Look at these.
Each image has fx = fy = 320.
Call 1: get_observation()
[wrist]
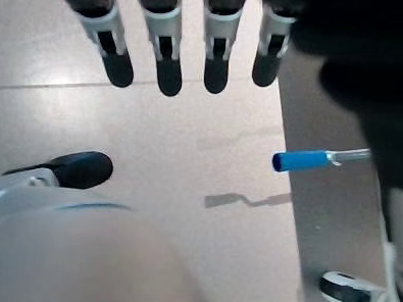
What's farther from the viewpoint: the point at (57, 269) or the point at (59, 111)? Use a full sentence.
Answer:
Of the point at (57, 269) and the point at (59, 111), the more distant from the viewpoint is the point at (59, 111).
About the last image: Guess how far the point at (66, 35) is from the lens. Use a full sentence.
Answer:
The point at (66, 35) lies at roughly 62.9 cm from the camera.
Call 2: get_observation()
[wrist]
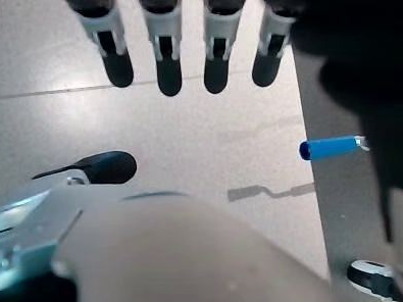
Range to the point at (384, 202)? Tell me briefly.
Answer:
The depth of the point at (384, 202) is 9.7 cm.
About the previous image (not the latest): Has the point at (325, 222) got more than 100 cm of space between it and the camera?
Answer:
No.
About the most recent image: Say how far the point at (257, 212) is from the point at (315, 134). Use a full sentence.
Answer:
Taking depth into account, the point at (257, 212) and the point at (315, 134) are 23.8 cm apart.
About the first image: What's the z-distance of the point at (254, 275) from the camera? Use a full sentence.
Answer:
The range from the camera to the point at (254, 275) is 70.3 cm.
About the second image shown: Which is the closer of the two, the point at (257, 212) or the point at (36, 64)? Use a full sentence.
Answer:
From the camera's viewpoint, the closer of the point at (257, 212) and the point at (36, 64) is the point at (36, 64).
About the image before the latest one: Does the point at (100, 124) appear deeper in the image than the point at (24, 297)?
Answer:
Yes.
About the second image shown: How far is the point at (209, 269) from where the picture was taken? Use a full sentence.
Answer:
From the look of it, the point at (209, 269) is 9.2 cm from the camera.
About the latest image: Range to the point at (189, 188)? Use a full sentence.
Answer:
The range from the camera to the point at (189, 188) is 66.1 cm.
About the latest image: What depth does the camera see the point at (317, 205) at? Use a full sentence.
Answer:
The range from the camera to the point at (317, 205) is 74.5 cm.
